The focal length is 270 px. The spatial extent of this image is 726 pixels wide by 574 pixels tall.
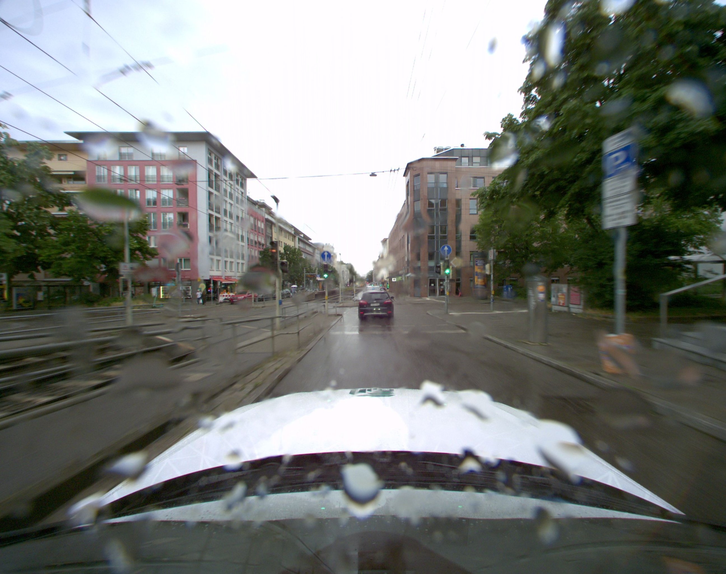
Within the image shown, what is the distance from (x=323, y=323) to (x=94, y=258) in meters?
27.1

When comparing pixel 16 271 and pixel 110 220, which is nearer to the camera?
pixel 110 220

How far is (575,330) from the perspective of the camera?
27.1 feet

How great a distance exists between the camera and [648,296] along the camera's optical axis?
33.8 ft

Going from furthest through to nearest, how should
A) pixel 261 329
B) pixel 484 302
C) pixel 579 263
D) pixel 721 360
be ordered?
pixel 484 302, pixel 579 263, pixel 261 329, pixel 721 360

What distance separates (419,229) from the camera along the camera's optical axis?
3872 cm

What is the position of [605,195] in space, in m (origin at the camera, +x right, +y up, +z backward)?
(3.96, 1.47, -4.52)

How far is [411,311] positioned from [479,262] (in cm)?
1304

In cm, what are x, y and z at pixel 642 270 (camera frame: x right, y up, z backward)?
(950, 51, -942)

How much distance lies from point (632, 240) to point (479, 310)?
736 cm

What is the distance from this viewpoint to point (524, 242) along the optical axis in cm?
2791

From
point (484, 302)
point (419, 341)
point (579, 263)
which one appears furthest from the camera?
point (484, 302)

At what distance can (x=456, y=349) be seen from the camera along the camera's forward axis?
6.57 m

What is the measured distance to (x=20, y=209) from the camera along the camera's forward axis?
1024 inches

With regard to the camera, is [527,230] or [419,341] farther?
[527,230]

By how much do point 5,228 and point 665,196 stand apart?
34583 millimetres

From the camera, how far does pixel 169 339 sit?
9.13 m

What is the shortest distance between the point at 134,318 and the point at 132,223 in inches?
858

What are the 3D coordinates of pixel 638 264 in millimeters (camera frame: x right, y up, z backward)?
(9382, 721, -9422)

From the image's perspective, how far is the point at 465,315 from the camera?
1389 centimetres

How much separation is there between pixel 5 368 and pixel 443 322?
13187 millimetres

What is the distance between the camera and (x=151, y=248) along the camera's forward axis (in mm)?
30523

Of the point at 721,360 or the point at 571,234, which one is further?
the point at 571,234
